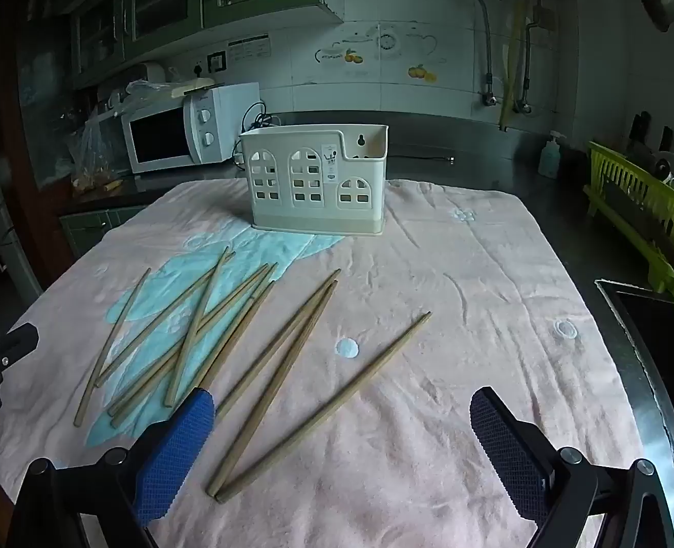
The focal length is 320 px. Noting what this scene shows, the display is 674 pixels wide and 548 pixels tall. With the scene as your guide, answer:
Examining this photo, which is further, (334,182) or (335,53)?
(335,53)

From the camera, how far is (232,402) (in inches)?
8.55

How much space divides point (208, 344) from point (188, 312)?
0.203ft

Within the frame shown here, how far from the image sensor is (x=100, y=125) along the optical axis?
0.92 metres

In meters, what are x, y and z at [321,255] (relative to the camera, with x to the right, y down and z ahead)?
(-0.019, -0.022, 0.386)

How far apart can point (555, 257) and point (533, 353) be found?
227 millimetres

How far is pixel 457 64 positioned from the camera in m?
0.87

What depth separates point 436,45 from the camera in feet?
2.78

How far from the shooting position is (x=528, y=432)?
0.07 metres

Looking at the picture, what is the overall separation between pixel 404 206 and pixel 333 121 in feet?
2.43

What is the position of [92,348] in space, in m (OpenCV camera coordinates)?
(-0.268, 0.074, 0.262)

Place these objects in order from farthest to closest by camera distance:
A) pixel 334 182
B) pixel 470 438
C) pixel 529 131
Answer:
1. pixel 529 131
2. pixel 334 182
3. pixel 470 438

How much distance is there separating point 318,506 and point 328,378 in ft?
0.34

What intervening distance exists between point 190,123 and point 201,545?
989mm

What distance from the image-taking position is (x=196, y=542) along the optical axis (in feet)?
0.41

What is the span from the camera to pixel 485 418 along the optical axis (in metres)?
0.09

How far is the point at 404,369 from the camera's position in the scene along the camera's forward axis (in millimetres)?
241

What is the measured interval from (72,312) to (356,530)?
16.52 inches

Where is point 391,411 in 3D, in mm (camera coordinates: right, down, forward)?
(39, 98, 208)

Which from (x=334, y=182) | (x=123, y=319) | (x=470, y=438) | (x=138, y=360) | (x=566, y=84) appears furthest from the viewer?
(x=566, y=84)

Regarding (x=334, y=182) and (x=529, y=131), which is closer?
(x=334, y=182)

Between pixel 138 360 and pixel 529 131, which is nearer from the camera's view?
pixel 138 360

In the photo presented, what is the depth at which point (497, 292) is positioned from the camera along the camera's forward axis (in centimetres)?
31.5
